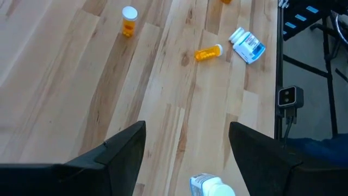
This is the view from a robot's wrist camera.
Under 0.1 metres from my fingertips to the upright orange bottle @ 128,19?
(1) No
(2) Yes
1
